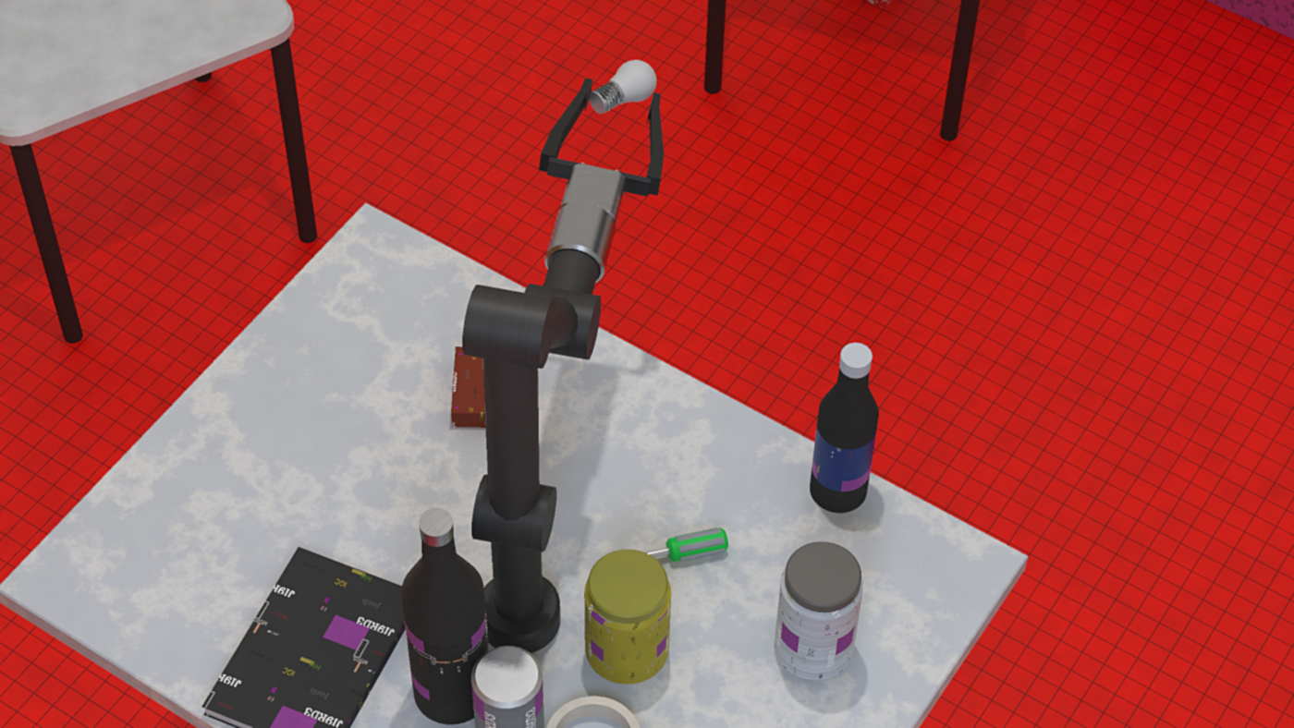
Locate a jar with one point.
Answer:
(627, 616)

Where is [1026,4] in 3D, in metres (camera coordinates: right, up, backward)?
(0.620, 0.589, -4.105)

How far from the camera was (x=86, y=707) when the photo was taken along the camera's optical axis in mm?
3306

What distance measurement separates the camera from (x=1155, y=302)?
12.262 ft

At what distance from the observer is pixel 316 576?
2510mm

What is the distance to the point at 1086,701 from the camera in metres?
3.332

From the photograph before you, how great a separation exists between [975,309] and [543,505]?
5.058 feet

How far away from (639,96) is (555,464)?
392 mm

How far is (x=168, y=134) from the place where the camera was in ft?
12.825

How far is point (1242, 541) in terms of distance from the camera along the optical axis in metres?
3.487

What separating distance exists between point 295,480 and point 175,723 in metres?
0.820

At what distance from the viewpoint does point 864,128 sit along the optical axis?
3.937 m

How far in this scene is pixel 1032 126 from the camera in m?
3.945

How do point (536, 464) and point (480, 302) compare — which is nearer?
point (480, 302)

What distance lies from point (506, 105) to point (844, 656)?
5.623ft

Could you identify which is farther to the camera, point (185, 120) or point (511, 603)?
point (185, 120)

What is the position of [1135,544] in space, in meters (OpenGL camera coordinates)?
(0.677, -0.251, -3.481)

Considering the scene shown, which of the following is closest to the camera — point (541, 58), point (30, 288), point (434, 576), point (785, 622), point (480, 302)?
point (480, 302)

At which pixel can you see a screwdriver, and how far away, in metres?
[693, 545], 2.529 metres
